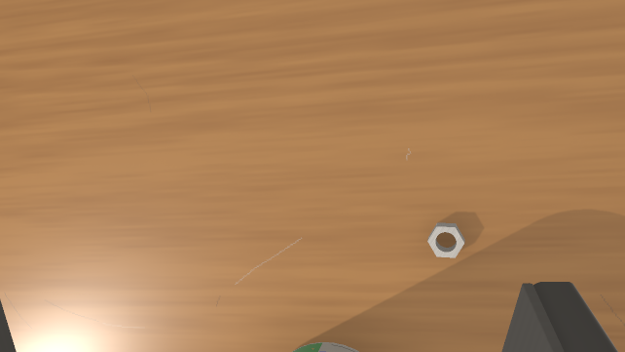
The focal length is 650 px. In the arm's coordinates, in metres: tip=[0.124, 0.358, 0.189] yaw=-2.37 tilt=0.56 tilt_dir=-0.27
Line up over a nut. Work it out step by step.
Nut: pixel (442, 250)
Spot straight below the gripper: (403, 143)
Error right in the image: about 0.023 m
Error up in the image: about -0.054 m
Image right, in the arm's axes = (cos(yaw), sin(yaw)) = (cos(-2.37), sin(-2.37)) = (-0.717, -0.697)
Image up, in the arm's axes = (-sin(yaw), cos(yaw)) = (0.697, -0.717)
Move = error right * image right + error up * image up = 0.023 * (-0.717, -0.697) + (-0.054) * (0.697, -0.717) = (-0.054, 0.023) m
Goal = tip + move = (0.124, 0.358) + (-0.054, 0.023) = (0.070, 0.381) m
Distance to move = sqrt((-0.054)^2 + 0.023^2) = 0.059 m
Lined up already (within 0.02 m)? 0.059 >= 0.02, so no
